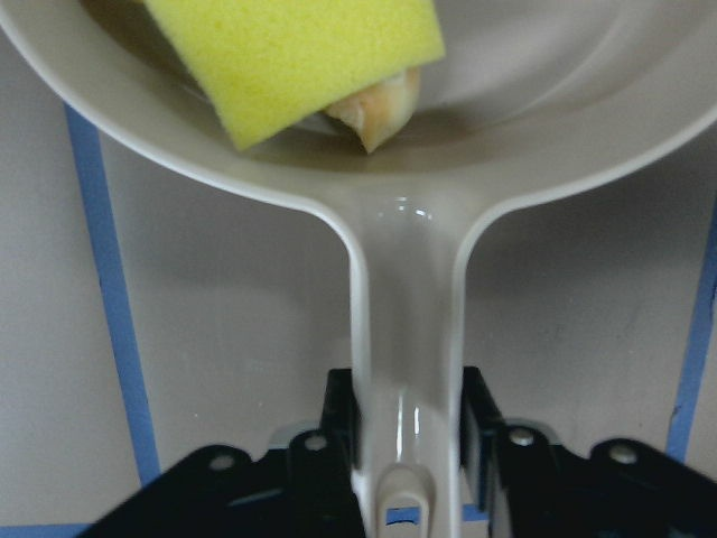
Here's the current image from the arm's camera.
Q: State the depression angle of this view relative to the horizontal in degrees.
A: 71
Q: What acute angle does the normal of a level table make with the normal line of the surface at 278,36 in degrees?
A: 11
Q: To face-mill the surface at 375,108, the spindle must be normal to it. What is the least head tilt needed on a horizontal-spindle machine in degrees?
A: 61
